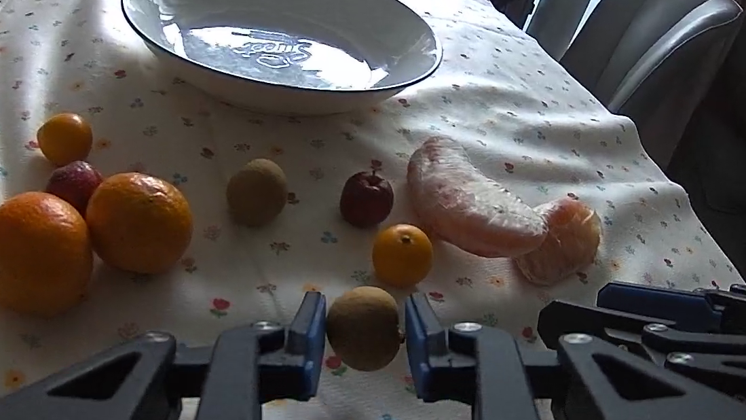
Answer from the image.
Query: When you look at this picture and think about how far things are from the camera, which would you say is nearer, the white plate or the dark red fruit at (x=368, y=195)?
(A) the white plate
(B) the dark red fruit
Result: (B)
